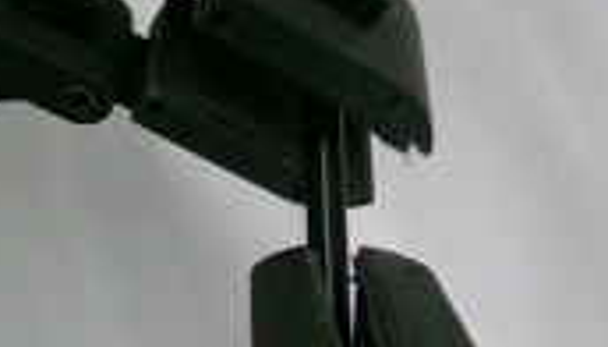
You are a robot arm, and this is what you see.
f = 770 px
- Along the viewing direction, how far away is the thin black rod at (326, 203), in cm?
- 10.1 cm
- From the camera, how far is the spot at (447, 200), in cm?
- 20.1 cm
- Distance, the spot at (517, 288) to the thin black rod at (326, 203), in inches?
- 4.2 in
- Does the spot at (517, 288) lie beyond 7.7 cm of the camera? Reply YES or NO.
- YES
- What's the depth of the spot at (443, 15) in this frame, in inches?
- 8.6 in
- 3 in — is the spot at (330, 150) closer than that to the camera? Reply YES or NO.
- NO
